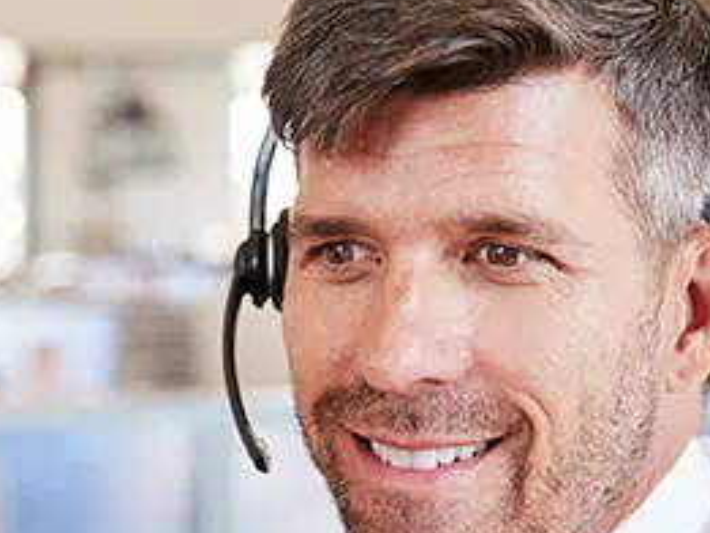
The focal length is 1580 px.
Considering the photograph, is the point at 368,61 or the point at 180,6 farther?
the point at 180,6

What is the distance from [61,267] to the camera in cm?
1138

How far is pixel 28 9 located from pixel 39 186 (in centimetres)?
328

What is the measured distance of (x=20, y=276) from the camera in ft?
37.6

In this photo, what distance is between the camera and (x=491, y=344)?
32.7 inches

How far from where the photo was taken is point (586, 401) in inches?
33.3

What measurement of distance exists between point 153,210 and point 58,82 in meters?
1.33

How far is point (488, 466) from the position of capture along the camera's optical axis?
84 centimetres

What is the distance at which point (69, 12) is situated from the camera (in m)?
9.63

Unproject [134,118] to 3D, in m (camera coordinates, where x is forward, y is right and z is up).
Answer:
(12.57, -1.77, 1.19)

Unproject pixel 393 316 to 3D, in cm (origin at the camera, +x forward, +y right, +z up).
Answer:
(83, 2, -3)

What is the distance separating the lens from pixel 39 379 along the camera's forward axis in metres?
3.25

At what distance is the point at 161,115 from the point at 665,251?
1199 centimetres

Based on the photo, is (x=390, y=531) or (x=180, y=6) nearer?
(x=390, y=531)

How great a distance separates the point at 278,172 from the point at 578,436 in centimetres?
28

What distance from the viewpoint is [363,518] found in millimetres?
870

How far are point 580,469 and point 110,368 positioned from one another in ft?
17.2

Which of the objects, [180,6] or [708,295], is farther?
[180,6]

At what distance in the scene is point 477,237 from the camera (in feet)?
2.72

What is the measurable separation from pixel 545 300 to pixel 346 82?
6.0 inches

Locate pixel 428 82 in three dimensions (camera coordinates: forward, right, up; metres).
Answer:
(0.83, 0.04, 0.10)
